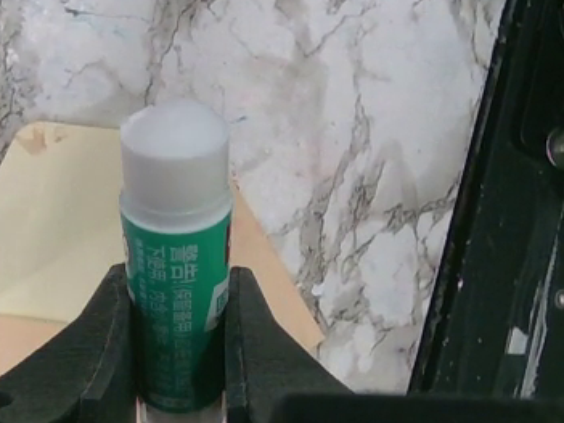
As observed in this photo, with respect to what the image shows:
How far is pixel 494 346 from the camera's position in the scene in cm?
40.1

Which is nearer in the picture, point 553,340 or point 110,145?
point 110,145

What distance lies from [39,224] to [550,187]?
32.1 cm

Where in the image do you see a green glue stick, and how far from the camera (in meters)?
[175,219], 0.096 meters

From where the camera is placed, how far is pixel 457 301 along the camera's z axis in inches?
15.47

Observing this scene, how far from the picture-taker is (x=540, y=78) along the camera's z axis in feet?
1.398

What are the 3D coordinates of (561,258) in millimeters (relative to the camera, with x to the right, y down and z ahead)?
(180, 30, 426)

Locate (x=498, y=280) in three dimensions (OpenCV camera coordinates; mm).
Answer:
(134, 43, 407)

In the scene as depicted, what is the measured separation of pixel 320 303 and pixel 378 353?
4.7cm

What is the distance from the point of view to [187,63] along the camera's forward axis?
337 millimetres

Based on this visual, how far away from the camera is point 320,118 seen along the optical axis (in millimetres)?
367

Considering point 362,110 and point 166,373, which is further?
point 362,110

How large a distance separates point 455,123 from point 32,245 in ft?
0.865

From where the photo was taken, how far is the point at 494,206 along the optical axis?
40.9cm

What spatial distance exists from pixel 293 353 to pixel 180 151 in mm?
34

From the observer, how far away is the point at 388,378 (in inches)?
14.64

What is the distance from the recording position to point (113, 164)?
0.316m

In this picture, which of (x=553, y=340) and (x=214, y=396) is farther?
(x=553, y=340)
